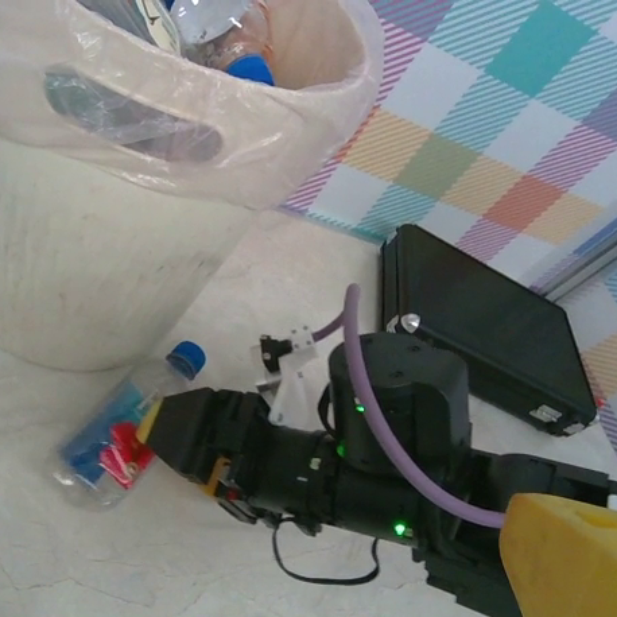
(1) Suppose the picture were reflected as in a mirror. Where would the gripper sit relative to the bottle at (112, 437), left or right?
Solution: left
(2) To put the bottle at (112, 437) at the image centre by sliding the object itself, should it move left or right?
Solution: right
